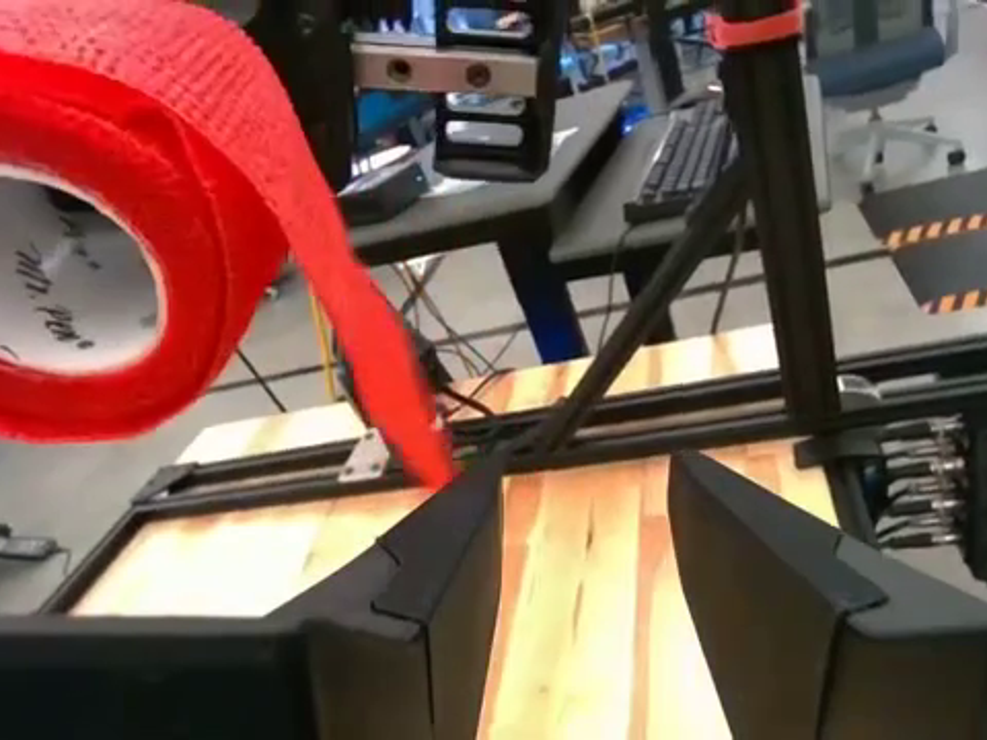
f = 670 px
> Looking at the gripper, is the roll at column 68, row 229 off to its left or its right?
From what I can see, left.
